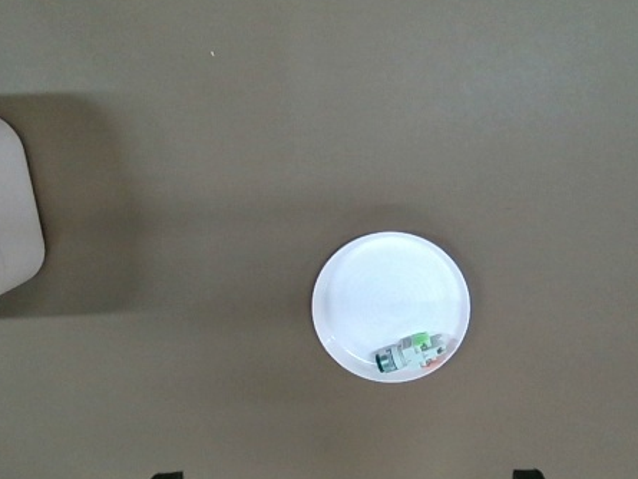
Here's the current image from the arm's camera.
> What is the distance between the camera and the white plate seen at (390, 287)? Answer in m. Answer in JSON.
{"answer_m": 0.653}
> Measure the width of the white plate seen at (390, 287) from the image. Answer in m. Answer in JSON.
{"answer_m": 0.183}
